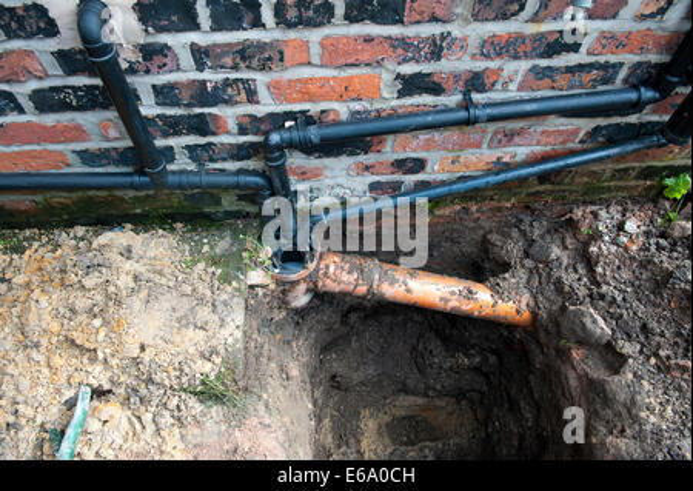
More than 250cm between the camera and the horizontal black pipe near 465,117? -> No
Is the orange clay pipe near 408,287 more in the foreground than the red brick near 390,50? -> No
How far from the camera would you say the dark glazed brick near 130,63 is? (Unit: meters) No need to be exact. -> Looks like 0.93m.
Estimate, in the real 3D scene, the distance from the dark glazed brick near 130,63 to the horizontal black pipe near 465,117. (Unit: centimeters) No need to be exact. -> Around 62cm, point to point.
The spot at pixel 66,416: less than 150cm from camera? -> Yes
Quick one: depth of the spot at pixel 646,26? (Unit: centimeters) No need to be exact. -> 99cm from the camera.
